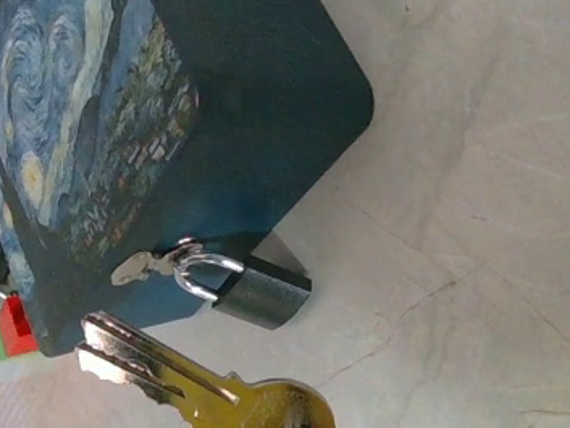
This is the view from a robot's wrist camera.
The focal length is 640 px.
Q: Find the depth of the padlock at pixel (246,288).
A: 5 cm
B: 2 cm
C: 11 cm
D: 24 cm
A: D
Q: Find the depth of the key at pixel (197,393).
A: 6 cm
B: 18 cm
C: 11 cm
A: C
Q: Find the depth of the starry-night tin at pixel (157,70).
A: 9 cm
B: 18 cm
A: B
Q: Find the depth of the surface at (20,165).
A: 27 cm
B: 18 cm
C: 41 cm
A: A
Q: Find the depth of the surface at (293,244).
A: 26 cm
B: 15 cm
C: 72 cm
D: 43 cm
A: A
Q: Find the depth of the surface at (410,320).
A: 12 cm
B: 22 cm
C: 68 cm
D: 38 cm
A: B
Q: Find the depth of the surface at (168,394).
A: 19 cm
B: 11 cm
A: B
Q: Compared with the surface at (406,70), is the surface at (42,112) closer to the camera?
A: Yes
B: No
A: B
